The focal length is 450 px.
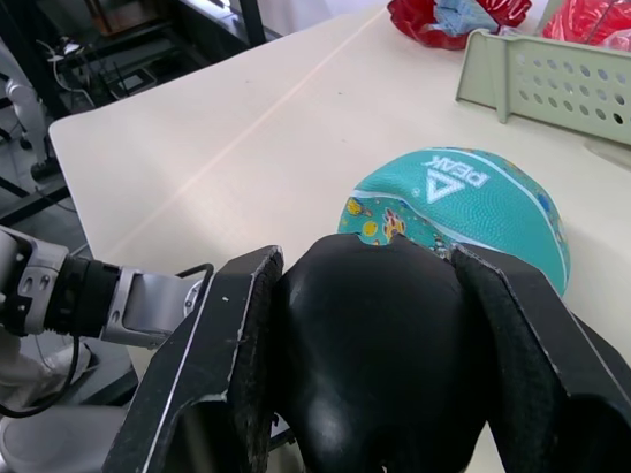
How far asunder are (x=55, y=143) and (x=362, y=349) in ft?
2.544

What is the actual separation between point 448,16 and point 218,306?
2.629 ft

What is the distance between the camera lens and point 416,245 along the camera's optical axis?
0.291ft

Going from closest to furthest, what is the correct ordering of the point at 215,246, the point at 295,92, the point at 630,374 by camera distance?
the point at 630,374, the point at 215,246, the point at 295,92

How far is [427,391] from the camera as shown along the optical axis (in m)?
0.068

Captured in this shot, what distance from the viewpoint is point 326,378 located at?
0.227ft

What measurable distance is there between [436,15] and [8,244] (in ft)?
2.391

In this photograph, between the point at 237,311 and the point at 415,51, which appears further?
the point at 415,51

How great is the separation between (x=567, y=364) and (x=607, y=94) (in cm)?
54.7

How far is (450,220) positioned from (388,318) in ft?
0.824

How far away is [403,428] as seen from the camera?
0.215 ft

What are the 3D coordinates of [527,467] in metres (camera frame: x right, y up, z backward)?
(0.031, -0.033, -0.064)

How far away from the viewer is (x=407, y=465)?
66 mm

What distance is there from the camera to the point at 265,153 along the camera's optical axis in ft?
1.995

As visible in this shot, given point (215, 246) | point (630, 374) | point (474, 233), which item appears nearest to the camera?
point (630, 374)

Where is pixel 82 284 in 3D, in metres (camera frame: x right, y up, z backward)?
(-0.170, -0.035, -0.330)

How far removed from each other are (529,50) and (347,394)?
1.852 feet

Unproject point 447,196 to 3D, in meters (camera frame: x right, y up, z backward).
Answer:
(0.092, 0.028, -0.313)

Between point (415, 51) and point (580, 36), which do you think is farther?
point (415, 51)

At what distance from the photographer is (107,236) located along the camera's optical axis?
0.539 meters

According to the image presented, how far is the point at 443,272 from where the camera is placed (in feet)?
0.274

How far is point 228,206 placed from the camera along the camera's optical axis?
1.794 ft

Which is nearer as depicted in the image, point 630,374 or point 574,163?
point 630,374
